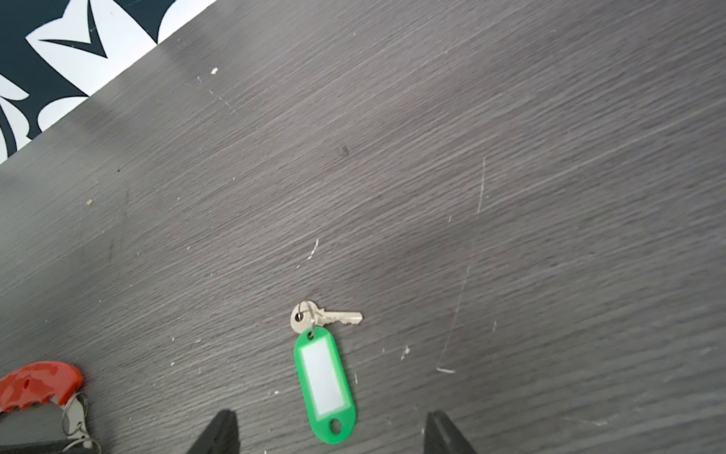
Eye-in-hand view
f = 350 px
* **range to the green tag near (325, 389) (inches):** 6.3
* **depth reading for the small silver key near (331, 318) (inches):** 6.9
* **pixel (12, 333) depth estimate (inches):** 11.2
